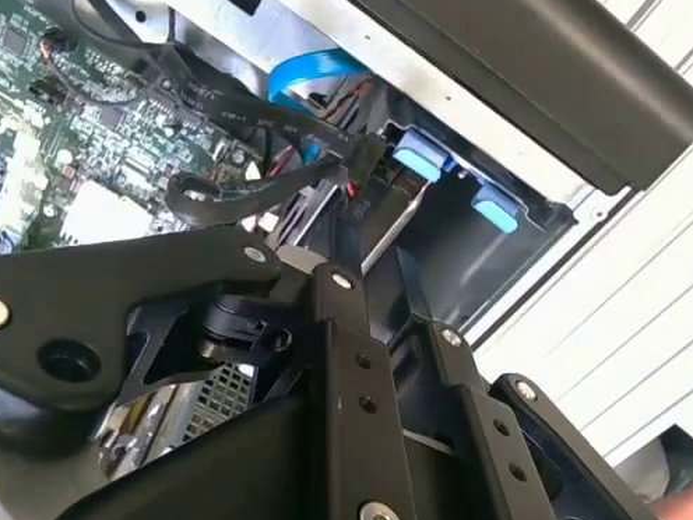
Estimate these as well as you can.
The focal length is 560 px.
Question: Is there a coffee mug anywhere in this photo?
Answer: No, there is no coffee mug in view.

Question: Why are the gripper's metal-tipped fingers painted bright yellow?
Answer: They aren't yellow; the gripper is black.

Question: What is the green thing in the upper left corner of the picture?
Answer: A circuit board

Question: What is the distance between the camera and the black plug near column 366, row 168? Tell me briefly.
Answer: The z-distance from the camera to the black plug near column 366, row 168 is 0.158 m.

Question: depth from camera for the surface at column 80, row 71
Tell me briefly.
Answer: The distance from the camera to the surface at column 80, row 71 is 0.308 m.

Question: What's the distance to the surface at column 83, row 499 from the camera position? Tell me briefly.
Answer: From the lens, the surface at column 83, row 499 is about 0.060 m away.

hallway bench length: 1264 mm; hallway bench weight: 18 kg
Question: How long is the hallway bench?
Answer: The hallway bench is 1264 mm long.

